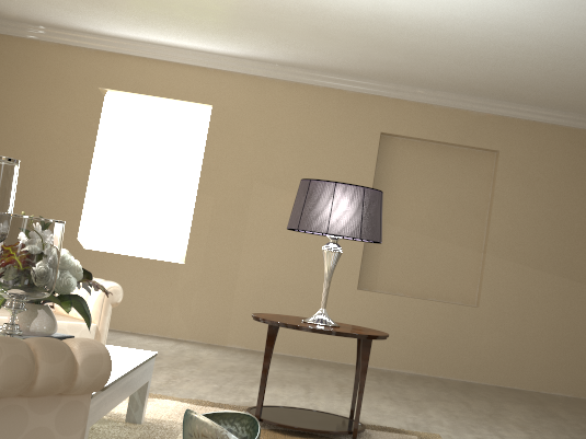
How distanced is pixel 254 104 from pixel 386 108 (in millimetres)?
1115

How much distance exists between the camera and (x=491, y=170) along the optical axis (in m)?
8.30

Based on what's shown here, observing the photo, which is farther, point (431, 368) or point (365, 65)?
point (431, 368)

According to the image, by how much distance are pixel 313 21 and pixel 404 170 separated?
2249 mm

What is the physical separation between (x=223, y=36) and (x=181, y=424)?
12.3ft

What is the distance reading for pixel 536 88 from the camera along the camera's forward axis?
7363 millimetres

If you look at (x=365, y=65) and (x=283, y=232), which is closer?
(x=365, y=65)

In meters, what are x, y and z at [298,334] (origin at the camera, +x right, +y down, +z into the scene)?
(0.05, 0.94, 8.13)

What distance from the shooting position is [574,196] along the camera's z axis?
814cm

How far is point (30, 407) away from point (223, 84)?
612 centimetres

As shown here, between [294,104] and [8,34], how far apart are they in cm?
245

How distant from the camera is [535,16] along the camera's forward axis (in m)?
5.41

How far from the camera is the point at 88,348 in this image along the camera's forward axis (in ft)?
7.76

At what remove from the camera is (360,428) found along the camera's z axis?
15.4 feet

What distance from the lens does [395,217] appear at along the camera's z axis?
830 cm

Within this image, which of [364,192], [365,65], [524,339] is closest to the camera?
[364,192]

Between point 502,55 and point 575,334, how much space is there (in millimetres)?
2798

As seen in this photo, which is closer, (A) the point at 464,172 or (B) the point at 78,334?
(B) the point at 78,334

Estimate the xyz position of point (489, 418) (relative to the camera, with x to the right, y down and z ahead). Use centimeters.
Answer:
(122, 123, 609)

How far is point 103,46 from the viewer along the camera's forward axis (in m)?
8.21

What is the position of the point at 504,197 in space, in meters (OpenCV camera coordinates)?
(1.79, -0.18, 8.14)

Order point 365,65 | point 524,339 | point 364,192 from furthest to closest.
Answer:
point 524,339
point 365,65
point 364,192

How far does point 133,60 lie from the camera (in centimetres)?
823
